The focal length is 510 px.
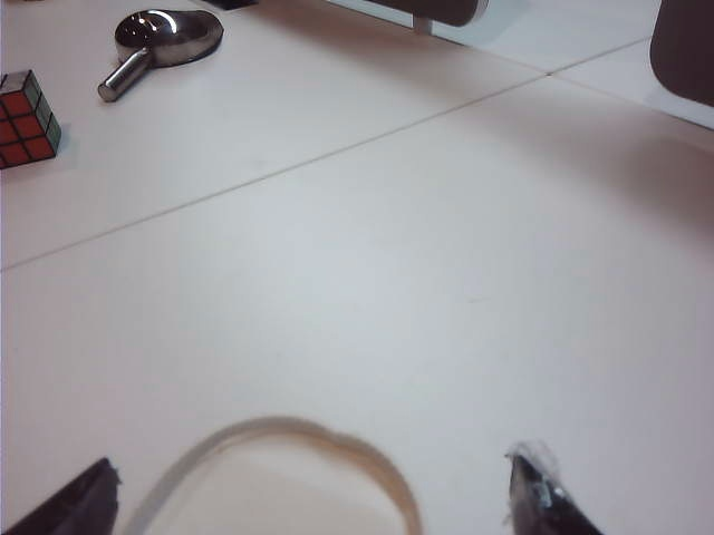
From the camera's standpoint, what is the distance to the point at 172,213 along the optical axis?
35.9cm

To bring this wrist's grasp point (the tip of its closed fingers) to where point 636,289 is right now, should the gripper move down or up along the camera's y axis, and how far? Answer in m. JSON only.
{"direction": "up", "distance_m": 0.025}

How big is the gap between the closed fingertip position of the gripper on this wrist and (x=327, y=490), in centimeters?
11.4

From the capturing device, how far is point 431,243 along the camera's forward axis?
311 millimetres

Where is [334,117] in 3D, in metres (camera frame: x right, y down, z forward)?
(-0.027, -0.135, 0.461)

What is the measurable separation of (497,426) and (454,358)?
39 millimetres

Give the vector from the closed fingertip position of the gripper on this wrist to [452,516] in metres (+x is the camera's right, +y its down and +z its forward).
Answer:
(0.042, 0.055, 0.091)

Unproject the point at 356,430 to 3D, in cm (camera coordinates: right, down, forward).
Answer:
(-0.3, 7.0, 21.7)

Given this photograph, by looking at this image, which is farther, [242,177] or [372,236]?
[242,177]

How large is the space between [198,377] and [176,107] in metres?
0.35

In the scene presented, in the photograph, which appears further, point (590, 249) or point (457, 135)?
point (457, 135)

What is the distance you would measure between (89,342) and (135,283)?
4.6 centimetres

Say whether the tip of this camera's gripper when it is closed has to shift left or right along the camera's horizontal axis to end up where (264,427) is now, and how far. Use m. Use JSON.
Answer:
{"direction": "left", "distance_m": 0.034}

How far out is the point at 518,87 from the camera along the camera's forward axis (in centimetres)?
48.1

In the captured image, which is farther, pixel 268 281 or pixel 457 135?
pixel 457 135

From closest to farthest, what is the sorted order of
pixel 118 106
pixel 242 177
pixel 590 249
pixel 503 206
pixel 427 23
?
pixel 590 249 → pixel 503 206 → pixel 242 177 → pixel 118 106 → pixel 427 23

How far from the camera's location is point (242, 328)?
0.27 m

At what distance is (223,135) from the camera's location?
449 mm

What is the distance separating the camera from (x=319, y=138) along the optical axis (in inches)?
16.97

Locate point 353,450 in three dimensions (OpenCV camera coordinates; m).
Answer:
(-0.004, 0.076, 0.210)

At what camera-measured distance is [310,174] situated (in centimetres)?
38.5

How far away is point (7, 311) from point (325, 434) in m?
0.21

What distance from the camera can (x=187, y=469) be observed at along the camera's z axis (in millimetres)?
209

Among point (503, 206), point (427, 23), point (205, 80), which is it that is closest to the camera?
point (503, 206)

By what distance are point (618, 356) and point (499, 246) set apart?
93mm

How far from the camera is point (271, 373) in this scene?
243mm

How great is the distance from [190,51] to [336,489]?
0.57 meters
